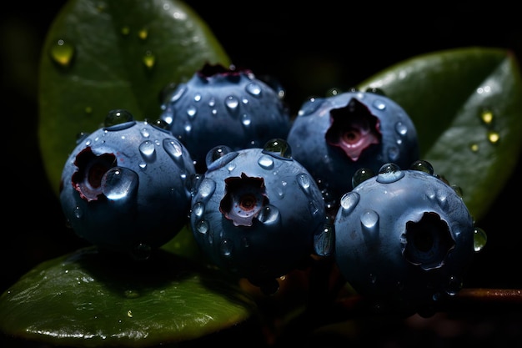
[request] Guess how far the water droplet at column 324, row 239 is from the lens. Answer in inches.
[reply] Its depth is about 4.2 in.
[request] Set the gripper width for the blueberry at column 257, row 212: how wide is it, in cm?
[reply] About 1.5 cm, judging by the image.
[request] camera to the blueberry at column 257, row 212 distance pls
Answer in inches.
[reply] About 4.1 in.
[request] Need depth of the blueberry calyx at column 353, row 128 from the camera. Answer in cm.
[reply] 11.8 cm from the camera.
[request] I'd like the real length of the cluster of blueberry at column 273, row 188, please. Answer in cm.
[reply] 4.3 cm or so.
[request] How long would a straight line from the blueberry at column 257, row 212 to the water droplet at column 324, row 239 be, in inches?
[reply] Estimated: 0.3 in.
